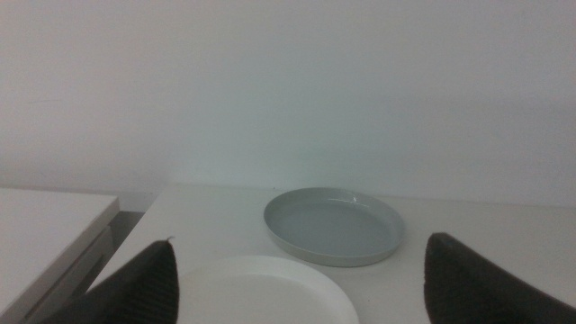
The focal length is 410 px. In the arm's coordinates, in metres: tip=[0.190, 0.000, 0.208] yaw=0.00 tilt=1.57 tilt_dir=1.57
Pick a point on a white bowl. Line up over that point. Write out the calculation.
White bowl: at (262, 292)
Where the gripper would land: below the image
Gap right in the image: about -0.015 m
Gap up in the image: about 0.237 m
Image right, in the arm's axes = (cos(yaw), sin(yaw)) = (cos(0.00), sin(0.00)) = (1.000, 0.000)
Image up, in the arm's axes = (-sin(yaw), cos(yaw)) = (0.000, 1.000)
Move = gap right * image right + gap up * image up = -0.015 * (1.000, 0.000) + 0.237 * (0.000, 1.000) = (-0.015, 0.237) m
Goal = tip + move = (0.190, 0.000) + (-0.015, 0.237) = (0.175, 0.237) m
Length of the move = sqrt((-0.015)^2 + 0.237^2) = 0.237 m
Already lined up (within 0.02 m)? 0.237 >= 0.02, so no
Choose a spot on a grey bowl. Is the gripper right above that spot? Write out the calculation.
Grey bowl: at (333, 223)
Where the gripper would land: below the image
Gap right in the image: about 0.074 m
Gap up in the image: about 0.386 m
Image right, in the arm's axes = (cos(yaw), sin(yaw)) = (cos(0.00), sin(0.00)) = (1.000, 0.000)
Image up, in the arm's axes = (-sin(yaw), cos(yaw)) = (0.000, 1.000)
Move = gap right * image right + gap up * image up = 0.074 * (1.000, 0.000) + 0.386 * (0.000, 1.000) = (0.074, 0.386) m
Goal = tip + move = (0.190, 0.000) + (0.074, 0.386) = (0.264, 0.386) m
Length of the move = sqrt(0.074^2 + 0.386^2) = 0.393 m
Lined up (within 0.02 m)? 0.393 >= 0.02, so no
